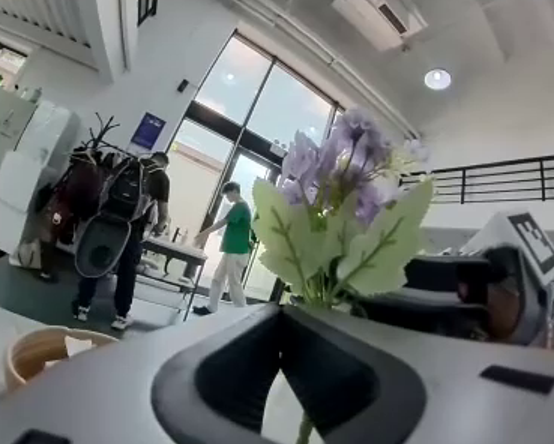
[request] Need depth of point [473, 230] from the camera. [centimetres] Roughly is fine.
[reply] I'd estimate 345 cm.
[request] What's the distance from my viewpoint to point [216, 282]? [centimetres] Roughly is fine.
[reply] Roughly 294 cm.
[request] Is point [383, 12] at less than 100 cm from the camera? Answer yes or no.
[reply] No.
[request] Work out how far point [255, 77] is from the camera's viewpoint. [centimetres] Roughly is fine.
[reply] Around 354 cm.
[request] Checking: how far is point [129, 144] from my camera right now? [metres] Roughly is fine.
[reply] 2.46 m or so.
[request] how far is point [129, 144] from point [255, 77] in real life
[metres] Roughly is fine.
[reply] Roughly 2.47 m.
